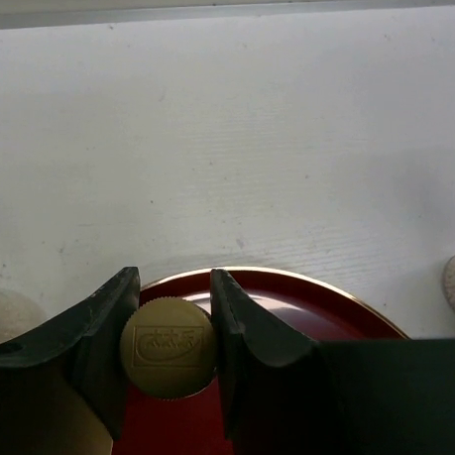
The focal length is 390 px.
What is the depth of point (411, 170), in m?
0.312
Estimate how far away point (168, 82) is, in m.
0.319
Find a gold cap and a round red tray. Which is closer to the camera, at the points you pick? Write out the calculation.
Gold cap: at (168, 338), depth: about 10.6 cm
Round red tray: at (178, 432), depth: about 24.3 cm
Comparison: 10.6 < 24.3
Closer: gold cap
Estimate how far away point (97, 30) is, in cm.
32.9
